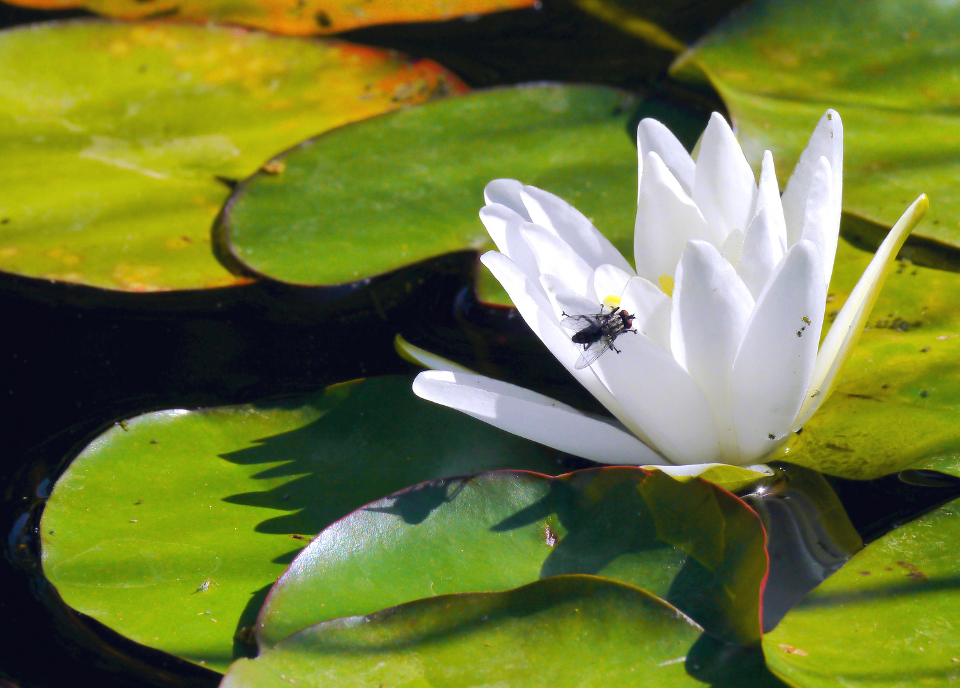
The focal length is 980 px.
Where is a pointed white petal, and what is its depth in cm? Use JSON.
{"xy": [533, 416], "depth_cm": 15.8}
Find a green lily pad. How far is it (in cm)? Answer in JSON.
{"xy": [241, 504], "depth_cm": 17.0}
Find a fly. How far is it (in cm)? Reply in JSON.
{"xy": [597, 332], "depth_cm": 14.9}
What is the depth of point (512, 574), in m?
0.151
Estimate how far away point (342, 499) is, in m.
0.171
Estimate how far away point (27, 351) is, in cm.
21.6
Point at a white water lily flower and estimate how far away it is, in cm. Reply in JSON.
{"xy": [683, 302], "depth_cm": 14.5}
